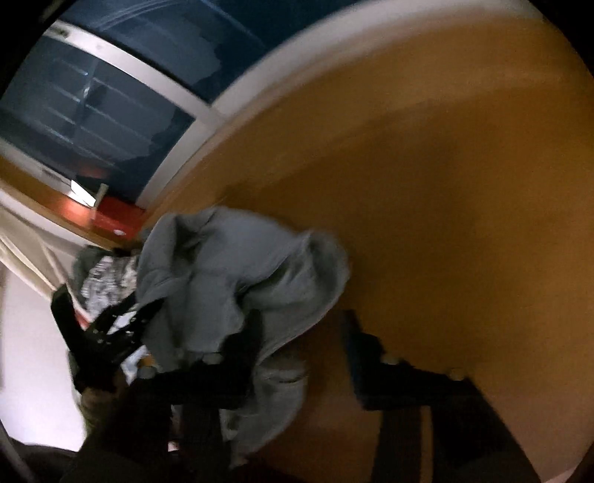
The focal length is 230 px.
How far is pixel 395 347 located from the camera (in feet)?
0.549

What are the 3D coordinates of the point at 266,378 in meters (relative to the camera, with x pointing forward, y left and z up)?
(0.190, 0.029, -0.121)

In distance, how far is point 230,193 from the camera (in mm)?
351

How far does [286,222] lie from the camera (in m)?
0.285

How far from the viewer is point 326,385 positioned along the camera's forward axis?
0.192m

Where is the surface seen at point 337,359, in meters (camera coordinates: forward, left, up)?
(0.196, -0.038, -0.103)

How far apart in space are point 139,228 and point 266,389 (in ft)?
2.356

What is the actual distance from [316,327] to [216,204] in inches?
10.33

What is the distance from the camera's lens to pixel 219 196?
1.194 ft

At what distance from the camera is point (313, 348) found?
0.215 metres

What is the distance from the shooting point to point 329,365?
0.652 feet

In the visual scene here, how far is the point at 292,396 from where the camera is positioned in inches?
7.42

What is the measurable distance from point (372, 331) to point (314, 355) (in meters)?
0.065

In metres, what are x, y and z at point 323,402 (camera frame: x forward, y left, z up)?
(0.186, -0.026, -0.149)

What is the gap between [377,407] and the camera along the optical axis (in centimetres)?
6.4
